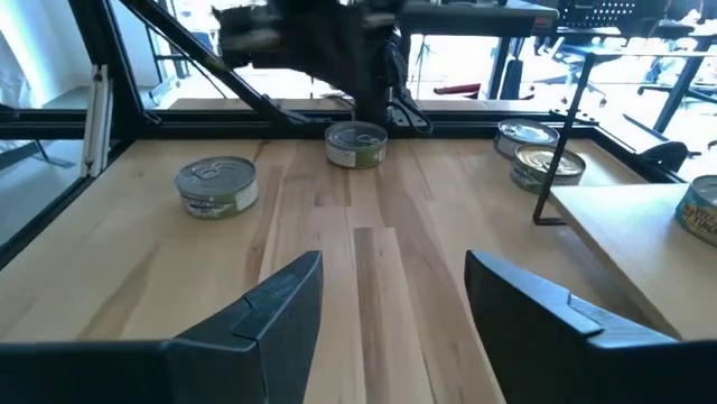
Measured from the camera, point (x=639, y=327) is 64 mm away.
The depth gap between point (x=573, y=340) and the farther point (x=119, y=257) is 276 mm.
The vector from point (x=352, y=45) to point (x=119, y=257) has a length of 288 mm.
Measured from the camera, point (x=288, y=30) is 298 mm away.
The estimated depth of point (x=622, y=107) from the camera is 3241 mm.
The distance from the camera to point (x=680, y=25) is 2008 mm.
The camera sees point (x=352, y=45) at a depth of 310 mm.
